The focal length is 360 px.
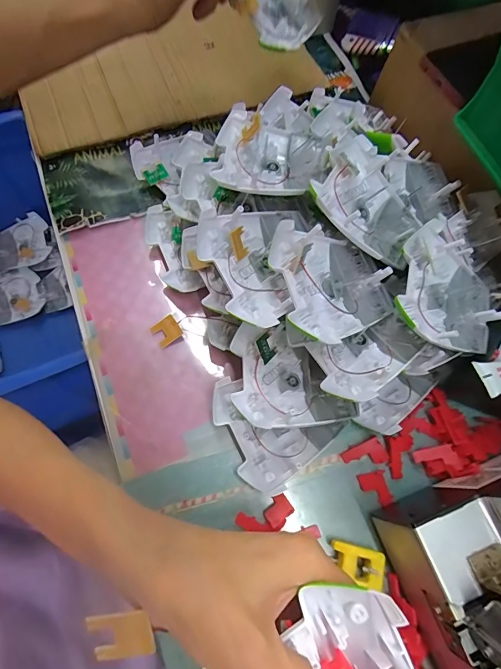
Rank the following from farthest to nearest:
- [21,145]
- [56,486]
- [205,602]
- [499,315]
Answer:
[21,145], [499,315], [56,486], [205,602]

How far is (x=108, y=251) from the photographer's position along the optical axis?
0.384 metres

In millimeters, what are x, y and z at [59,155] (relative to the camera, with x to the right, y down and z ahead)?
(-220, -206, 418)

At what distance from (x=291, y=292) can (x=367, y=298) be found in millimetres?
78

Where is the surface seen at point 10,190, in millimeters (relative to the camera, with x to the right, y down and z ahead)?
(-410, -246, 622)

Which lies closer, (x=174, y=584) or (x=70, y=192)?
(x=174, y=584)

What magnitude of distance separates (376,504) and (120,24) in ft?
1.495

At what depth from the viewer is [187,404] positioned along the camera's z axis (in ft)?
1.114

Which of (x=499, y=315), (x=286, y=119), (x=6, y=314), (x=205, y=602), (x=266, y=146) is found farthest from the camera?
(x=6, y=314)

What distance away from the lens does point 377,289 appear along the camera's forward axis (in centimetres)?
31.7

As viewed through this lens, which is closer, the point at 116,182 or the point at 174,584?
the point at 174,584

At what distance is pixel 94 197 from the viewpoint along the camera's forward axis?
1.325 feet

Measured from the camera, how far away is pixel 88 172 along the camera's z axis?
0.421 metres

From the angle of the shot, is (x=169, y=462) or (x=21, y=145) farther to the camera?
(x=21, y=145)

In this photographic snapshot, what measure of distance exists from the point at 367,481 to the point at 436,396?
103 millimetres

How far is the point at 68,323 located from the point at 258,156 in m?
0.491

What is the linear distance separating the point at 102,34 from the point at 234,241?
8.05 inches

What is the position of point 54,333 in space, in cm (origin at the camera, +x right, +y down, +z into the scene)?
(-36.0, -0.2, 66.6)

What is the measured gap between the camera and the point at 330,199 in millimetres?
300

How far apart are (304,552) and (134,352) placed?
0.247 metres

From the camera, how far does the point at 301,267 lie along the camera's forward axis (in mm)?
285

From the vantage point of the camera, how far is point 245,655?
12.9 cm

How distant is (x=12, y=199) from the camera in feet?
2.087
